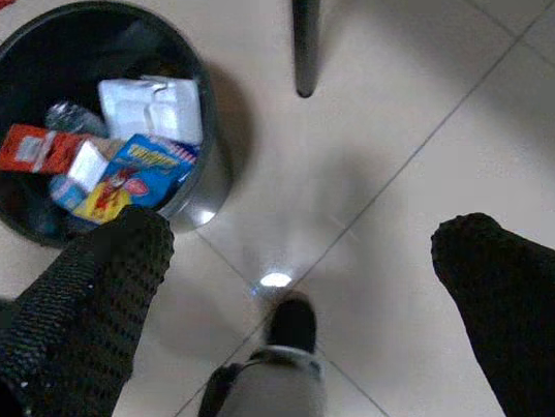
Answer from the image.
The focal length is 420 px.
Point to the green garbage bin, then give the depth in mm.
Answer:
Not visible.
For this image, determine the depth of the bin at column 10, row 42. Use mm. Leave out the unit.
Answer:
424
